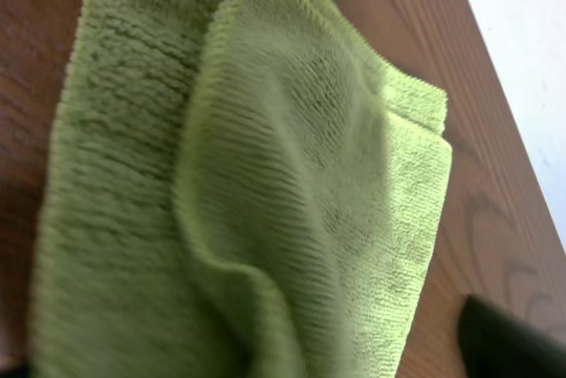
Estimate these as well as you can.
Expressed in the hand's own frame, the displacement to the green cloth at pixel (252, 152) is seventeen millimetres left, thirty-five millimetres up and thirty-three millimetres forward.
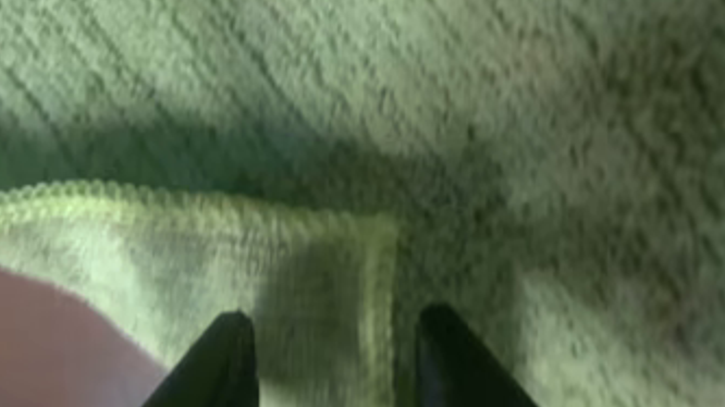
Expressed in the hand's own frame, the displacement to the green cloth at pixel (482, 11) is twenty millimetres right, forty-four millimetres up and fifteen millimetres forward.
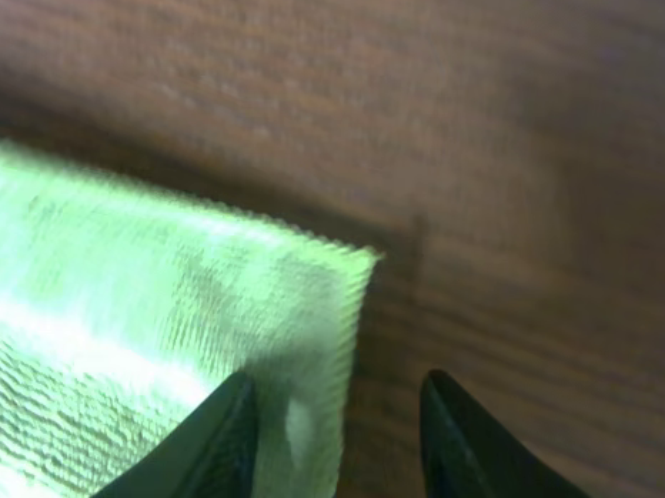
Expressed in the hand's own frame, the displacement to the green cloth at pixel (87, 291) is fifty-five millimetres left, seventeen millimetres up and seventeen millimetres forward.
